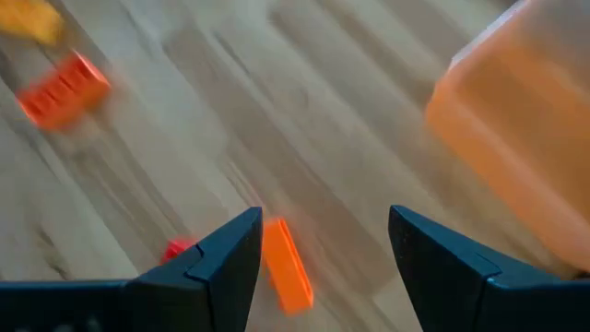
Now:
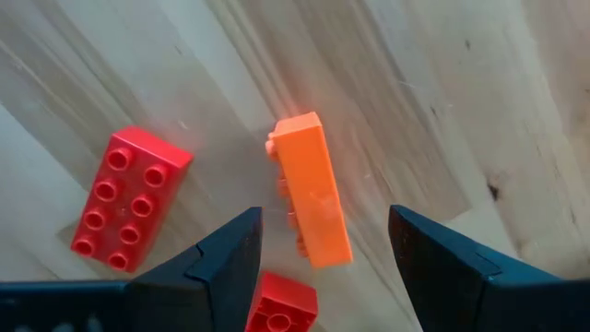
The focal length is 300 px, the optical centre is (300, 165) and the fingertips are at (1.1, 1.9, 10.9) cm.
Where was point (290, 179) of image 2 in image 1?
[266, 253]
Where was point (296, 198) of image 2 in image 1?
[271, 266]
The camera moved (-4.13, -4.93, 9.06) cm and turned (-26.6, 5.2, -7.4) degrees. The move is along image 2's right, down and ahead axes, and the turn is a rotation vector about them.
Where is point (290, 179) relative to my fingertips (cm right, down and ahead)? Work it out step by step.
Same point in image 1: (266, 253)
Lens distortion: small
With the camera's turn undone = (266, 253) rotated by (26.6, -5.2, 7.4) degrees = (237, 104)
Parallax in y = 104 − 179 = -75 px
Pixels from centre = 104 − 165 = -61 px
Depth = (focal length × move down − pixels from centre × move ahead) ÷ parallax = (300 × (-4.93) − (-61) × 9.06) ÷ (-75) = (-1479 − (-552.66)) ÷ (-75) = -926.34 ÷ (-75) = 12.4 cm
Right of the camera = (x − centre x) × depth ÷ focal length = (290 − 300) × 12.4 ÷ 300 = -0.4 cm
Down from the camera = (y − centre y) × depth ÷ focal length = (179 − 165) × 12.4 ÷ 300 = 0.6 cm
Offset = (right, down, depth) − fingertips = (-0.4, 0.6, 12.4) − (1.1, 1.9, 10.9) = (-1.5, -1.3, 1.5) cm
Is that point where the fingertips would close? no
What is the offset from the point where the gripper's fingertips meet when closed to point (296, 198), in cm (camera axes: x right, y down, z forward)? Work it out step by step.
Same point in image 1: (271, 266)
Lens distortion: small
With the camera's turn undone = (271, 266) rotated by (26.6, -5.2, 7.4) degrees = (241, 117)
Parallax in y = 117 − 198 = -81 px
Pixels from centre = 117 − 165 = -48 px
Depth = (focal length × move down − pixels from centre × move ahead) ÷ parallax = (300 × (-4.93) − (-48) × 9.06) ÷ (-81) = (-1479 − (-434.88)) ÷ (-81) = -1044.12 ÷ (-81) = 12.9 cm
Right of the camera = (x − centre x) × depth ÷ focal length = (296 − 300) × 12.9 ÷ 300 = -0.2 cm
Down from the camera = (y − centre y) × depth ÷ focal length = (198 − 165) × 12.9 ÷ 300 = 1.4 cm
Offset = (right, down, depth) − fingertips = (-0.2, 1.4, 12.9) − (1.1, 1.9, 10.9) = (-1.3, -0.5, 2.0) cm
Is that point where the fingertips would close? no
